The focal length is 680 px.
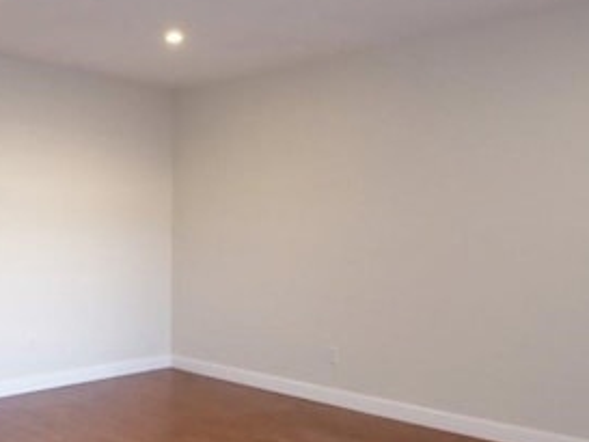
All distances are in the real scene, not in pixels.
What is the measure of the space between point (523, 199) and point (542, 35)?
94 cm

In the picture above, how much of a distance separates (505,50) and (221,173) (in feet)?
7.82

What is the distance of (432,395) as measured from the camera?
15.2 ft

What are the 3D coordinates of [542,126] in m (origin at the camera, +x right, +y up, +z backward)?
(1.36, 0.54, -4.29)

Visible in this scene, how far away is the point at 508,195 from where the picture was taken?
4384 mm

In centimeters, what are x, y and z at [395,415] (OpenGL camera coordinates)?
(64, -131, -475)

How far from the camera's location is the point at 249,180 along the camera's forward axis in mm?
5601

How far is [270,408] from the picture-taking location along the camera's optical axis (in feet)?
16.0

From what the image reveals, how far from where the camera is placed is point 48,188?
200 inches

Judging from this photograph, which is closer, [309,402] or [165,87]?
[309,402]

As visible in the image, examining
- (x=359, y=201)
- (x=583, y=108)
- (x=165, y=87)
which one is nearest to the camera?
(x=583, y=108)

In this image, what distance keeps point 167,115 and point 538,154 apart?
3172 millimetres

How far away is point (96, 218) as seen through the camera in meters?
5.47

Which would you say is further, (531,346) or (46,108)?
(46,108)

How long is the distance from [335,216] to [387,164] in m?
0.53

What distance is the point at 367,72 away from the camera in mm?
4961

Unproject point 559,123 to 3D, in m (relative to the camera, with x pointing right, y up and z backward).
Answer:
(1.43, 0.54, -4.23)

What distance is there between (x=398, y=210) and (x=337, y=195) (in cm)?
49

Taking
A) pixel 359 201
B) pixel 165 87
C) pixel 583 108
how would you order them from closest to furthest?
pixel 583 108 → pixel 359 201 → pixel 165 87

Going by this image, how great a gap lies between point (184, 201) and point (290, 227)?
1228 mm

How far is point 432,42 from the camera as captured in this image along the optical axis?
4691 millimetres

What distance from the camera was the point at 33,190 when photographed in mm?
4964

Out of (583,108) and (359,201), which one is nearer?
(583,108)
